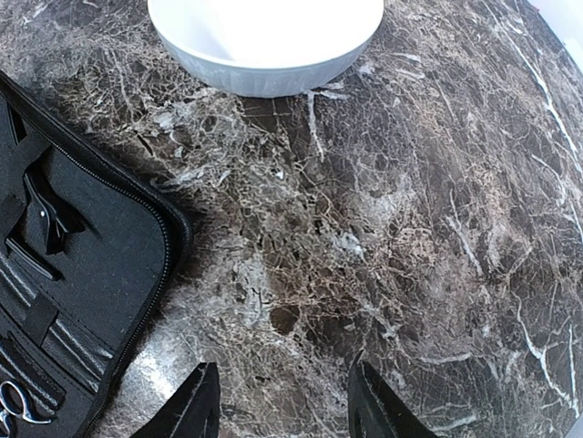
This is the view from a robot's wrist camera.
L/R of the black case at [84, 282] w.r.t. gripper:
left
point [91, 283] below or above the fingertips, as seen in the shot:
above
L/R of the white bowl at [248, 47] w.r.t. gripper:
left
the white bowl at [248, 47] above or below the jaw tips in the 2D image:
above
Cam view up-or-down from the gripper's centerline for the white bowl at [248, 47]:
up
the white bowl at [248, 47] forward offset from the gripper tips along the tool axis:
13.8 cm
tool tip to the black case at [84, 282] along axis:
5.2 cm
